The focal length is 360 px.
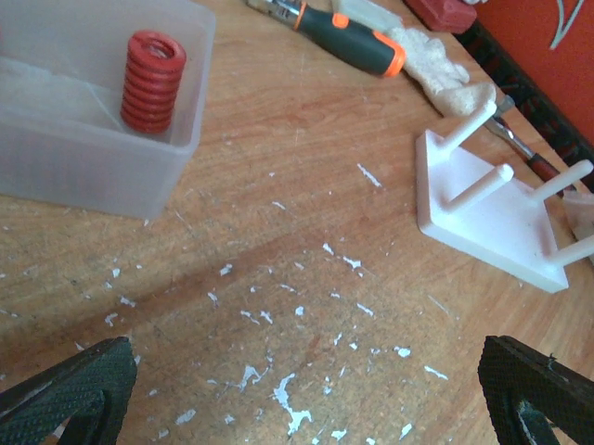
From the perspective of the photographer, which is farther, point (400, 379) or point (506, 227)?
point (506, 227)

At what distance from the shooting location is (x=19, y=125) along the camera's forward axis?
12.9 cm

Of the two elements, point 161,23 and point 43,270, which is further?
point 161,23

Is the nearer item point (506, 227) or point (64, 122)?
point (64, 122)

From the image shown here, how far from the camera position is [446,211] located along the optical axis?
0.300 metres

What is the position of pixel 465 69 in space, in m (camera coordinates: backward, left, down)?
(-0.480, -0.217, -0.210)

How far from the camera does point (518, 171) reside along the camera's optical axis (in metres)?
0.434

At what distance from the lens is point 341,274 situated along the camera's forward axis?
0.790ft

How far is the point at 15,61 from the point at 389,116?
0.300 metres

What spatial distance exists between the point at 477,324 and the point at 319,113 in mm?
215

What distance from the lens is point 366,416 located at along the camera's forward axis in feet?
0.655

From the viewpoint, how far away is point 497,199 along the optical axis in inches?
13.68

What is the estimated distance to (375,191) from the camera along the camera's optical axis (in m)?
0.298

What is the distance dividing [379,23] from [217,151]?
0.987ft

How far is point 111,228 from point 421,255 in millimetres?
217

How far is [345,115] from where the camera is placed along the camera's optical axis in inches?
13.10

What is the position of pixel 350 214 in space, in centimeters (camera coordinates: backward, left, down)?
(-27.2, -3.5, -0.9)

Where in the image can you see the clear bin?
[84, 158]

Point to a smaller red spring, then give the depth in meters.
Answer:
[150, 82], 0.195 meters
